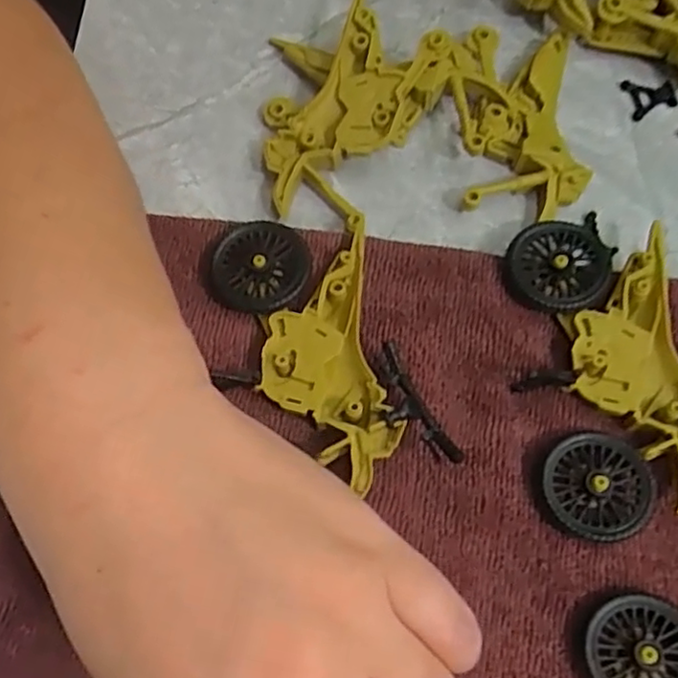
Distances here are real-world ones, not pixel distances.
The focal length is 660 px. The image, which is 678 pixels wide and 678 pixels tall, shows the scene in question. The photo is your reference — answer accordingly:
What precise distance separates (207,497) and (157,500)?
11 mm

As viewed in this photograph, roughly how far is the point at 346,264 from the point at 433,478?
0.09 metres

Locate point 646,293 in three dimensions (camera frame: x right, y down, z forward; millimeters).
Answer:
(114, -16, 256)

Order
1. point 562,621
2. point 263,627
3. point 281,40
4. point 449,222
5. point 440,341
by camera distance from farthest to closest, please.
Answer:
point 281,40 > point 449,222 > point 440,341 > point 562,621 > point 263,627

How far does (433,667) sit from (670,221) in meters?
0.21

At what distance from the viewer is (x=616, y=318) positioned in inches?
9.94

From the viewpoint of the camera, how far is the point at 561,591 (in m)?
0.22

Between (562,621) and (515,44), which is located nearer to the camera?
(562,621)

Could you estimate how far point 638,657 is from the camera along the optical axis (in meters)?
0.20

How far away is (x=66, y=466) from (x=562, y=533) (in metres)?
0.16

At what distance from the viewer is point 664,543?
0.745 ft

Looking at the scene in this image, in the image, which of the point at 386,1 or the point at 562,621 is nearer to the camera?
the point at 562,621

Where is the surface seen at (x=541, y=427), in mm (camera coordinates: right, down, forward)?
(73, 33, 242)

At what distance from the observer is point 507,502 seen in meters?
0.23

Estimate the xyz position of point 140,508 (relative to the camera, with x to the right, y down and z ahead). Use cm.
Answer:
(-4.2, 3.6, 13.6)

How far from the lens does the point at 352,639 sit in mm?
136

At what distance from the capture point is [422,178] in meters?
0.29

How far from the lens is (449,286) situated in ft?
0.85

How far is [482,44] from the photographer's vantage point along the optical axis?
12.05 inches

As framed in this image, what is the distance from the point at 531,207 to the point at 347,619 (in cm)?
20.4

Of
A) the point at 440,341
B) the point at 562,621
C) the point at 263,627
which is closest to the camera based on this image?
the point at 263,627

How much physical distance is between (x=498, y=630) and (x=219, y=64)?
26.3cm

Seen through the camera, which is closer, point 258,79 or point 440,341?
point 440,341
